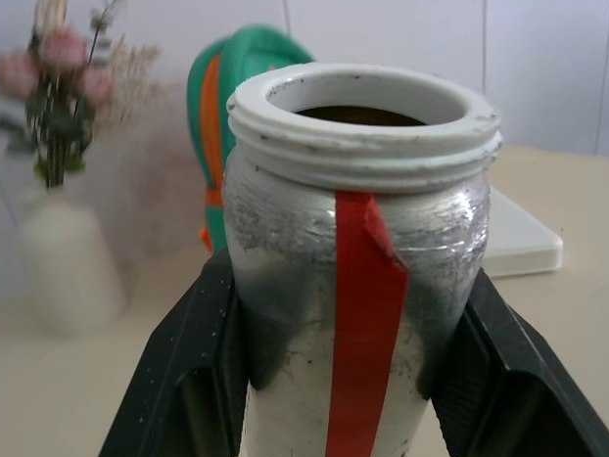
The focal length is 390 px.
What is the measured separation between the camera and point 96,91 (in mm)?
349

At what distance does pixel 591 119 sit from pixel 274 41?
2.599ft

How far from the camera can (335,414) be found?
0.071m

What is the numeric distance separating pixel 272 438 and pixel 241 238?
0.156 ft

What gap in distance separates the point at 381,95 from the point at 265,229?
0.035 meters

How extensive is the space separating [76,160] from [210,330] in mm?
374

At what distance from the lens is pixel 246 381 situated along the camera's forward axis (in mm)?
76

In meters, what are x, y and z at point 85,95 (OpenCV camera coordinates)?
(-0.198, -0.121, 0.347)

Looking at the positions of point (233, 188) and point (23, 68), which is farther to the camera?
point (23, 68)

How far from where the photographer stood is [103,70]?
34.9 centimetres

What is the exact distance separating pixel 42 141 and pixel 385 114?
38.0cm

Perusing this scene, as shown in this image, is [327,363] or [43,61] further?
[43,61]

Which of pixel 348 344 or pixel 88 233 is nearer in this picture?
pixel 348 344

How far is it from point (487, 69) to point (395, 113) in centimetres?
76.3

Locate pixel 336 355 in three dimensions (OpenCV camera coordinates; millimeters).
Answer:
(5, 21, 62)

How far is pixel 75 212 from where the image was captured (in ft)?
1.213

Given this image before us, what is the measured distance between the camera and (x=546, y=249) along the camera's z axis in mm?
340

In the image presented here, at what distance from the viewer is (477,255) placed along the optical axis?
0.061m

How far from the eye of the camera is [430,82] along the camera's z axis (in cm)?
6.7

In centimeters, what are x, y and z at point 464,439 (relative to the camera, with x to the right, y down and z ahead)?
(2.7, 3.6, 6.5)

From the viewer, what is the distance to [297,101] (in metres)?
0.070
